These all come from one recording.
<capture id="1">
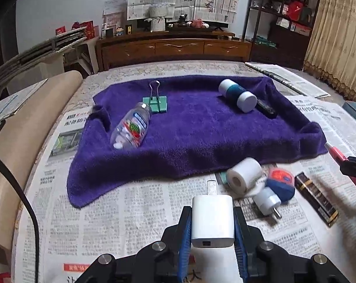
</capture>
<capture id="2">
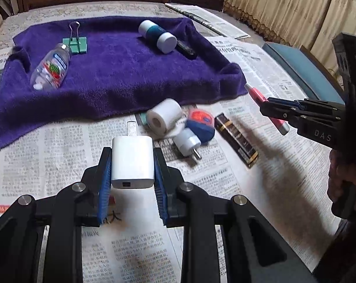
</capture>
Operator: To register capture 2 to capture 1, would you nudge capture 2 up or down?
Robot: down
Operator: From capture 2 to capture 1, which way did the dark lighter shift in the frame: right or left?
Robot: right
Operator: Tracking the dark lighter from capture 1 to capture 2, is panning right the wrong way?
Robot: yes
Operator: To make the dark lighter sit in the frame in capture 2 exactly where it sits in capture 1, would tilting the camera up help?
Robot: yes
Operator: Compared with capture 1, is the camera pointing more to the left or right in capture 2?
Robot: right
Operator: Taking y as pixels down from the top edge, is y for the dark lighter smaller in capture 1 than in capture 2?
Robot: no
